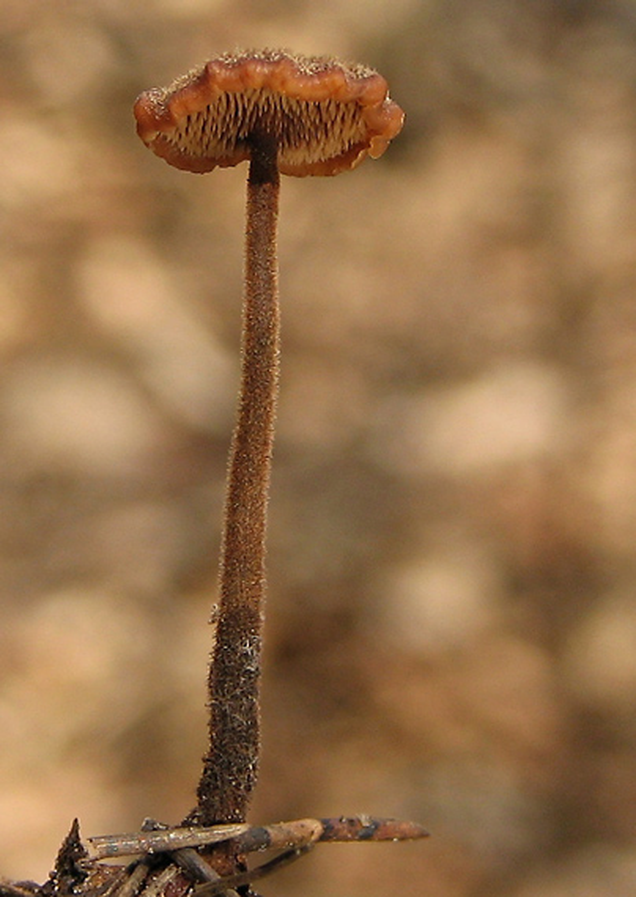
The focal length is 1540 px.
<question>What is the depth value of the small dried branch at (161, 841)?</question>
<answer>Roughly 9.6 cm from the viewpoint.</answer>
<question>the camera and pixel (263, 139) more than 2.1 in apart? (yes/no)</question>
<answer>yes</answer>
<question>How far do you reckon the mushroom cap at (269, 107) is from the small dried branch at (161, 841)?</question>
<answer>Just about 4.8 cm.</answer>
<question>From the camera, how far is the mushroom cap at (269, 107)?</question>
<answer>About 10.2 cm from the camera.</answer>
